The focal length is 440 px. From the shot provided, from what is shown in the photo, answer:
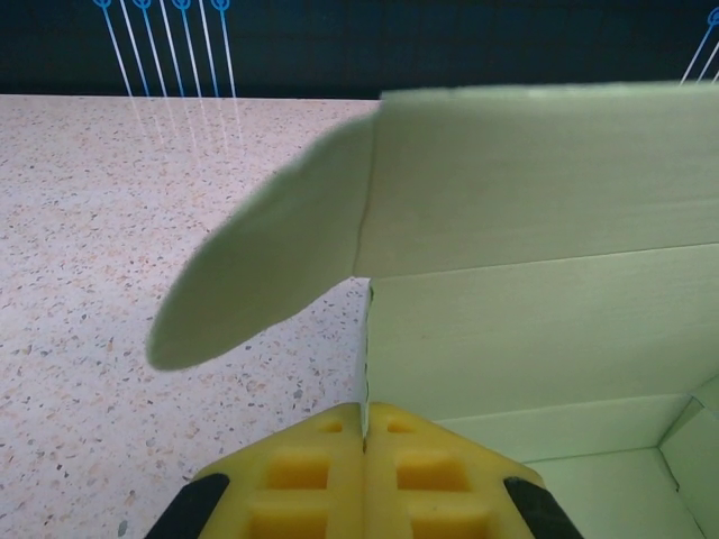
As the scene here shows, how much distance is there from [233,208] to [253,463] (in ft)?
0.890

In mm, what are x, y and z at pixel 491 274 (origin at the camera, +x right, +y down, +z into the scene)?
(28, 1, 93)

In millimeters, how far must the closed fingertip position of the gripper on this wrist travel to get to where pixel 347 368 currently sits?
130

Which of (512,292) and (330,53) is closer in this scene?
(512,292)

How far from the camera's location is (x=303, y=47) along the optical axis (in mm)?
452

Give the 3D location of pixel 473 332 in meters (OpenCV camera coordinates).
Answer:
(0.029, 0.016, 0.112)

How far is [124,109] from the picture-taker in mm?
430

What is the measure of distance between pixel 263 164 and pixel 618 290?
12.13 inches

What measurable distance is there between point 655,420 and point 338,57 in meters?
0.428

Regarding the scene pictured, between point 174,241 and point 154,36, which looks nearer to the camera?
point 174,241

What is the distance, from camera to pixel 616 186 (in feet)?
0.243

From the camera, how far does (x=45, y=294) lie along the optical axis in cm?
25.0

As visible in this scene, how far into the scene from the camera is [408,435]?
76mm

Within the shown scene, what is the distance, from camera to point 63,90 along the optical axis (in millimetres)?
467

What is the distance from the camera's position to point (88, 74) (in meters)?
0.458

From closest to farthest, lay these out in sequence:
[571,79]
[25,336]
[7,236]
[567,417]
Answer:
[567,417] → [25,336] → [7,236] → [571,79]

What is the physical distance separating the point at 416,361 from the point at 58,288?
9.28 inches

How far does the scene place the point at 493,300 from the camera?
0.102 m

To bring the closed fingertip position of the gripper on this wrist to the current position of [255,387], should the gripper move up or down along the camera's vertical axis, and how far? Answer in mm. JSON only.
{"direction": "down", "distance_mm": 24}

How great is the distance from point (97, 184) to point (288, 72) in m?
0.235

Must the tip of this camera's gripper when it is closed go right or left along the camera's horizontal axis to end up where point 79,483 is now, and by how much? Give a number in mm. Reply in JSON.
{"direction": "left", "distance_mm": 116}

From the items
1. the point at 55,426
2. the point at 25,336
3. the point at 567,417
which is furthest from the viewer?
the point at 25,336

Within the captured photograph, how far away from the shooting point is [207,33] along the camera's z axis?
0.437 meters

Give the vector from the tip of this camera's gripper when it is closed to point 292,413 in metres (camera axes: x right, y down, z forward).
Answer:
(-0.032, 0.033, 0.111)

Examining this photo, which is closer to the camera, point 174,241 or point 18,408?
point 18,408

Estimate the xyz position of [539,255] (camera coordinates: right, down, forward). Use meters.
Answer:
(0.037, -0.003, 0.090)

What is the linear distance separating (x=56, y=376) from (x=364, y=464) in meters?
0.210
